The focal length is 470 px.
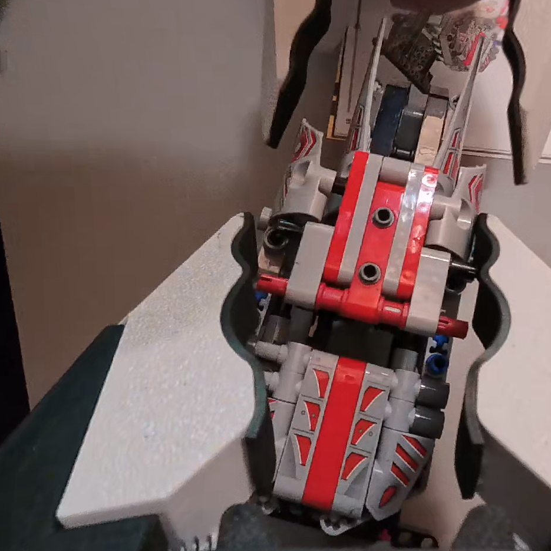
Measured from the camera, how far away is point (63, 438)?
77 mm

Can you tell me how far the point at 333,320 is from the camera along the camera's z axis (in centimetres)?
13.8

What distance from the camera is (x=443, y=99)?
0.546 feet

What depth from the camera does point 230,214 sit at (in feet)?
0.772

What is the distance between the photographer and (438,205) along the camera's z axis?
4.96 inches

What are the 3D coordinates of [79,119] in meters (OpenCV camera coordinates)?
(-0.095, -0.080, 0.264)

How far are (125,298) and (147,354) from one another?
14.4cm

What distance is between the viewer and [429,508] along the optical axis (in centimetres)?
18.0

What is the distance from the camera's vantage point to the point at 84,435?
0.077m

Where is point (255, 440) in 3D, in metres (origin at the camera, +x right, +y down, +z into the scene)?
(-0.002, 0.025, 0.074)

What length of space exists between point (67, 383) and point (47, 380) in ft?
0.481

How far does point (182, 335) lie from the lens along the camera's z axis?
0.092 metres

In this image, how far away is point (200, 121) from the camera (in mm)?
256

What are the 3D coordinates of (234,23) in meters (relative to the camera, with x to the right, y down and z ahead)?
(-0.020, -0.145, 0.276)

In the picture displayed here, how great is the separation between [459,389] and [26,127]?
246 millimetres
